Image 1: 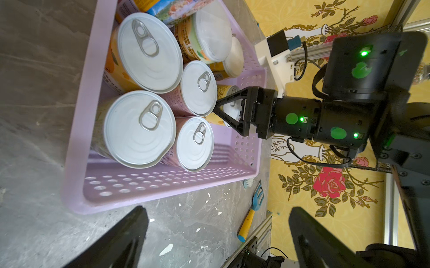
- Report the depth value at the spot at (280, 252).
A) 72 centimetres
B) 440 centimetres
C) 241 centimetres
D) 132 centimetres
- A)
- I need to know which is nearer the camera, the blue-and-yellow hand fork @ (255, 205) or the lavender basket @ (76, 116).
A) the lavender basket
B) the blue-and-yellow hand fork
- A)
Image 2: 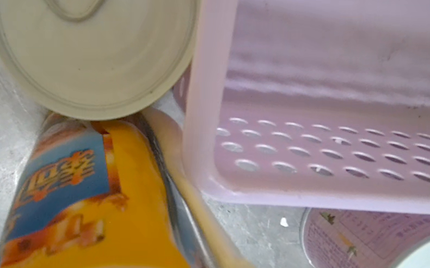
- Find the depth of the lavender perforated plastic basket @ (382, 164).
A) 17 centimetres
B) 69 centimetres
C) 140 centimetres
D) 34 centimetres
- A)
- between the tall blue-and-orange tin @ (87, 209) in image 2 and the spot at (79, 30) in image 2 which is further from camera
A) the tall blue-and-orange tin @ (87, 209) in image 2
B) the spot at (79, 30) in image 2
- B)
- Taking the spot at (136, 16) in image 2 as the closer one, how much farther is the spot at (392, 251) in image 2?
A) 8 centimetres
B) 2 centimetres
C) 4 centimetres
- A)
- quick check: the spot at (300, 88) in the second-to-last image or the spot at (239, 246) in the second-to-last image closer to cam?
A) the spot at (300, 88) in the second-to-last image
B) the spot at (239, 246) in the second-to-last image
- B)
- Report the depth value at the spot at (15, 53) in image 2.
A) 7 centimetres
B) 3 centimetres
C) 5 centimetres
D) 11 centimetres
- D)
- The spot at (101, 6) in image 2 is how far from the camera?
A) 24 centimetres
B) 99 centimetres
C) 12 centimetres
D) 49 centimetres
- C)
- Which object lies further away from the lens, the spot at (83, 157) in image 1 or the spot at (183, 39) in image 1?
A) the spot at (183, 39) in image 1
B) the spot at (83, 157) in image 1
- A)
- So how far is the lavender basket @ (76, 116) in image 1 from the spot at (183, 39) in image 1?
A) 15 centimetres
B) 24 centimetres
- A)
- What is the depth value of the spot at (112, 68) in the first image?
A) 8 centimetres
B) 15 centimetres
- B)
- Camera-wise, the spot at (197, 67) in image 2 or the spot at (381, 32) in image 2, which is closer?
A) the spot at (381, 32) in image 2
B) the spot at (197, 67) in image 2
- B)
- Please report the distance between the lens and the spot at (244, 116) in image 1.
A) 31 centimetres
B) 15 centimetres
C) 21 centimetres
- C)
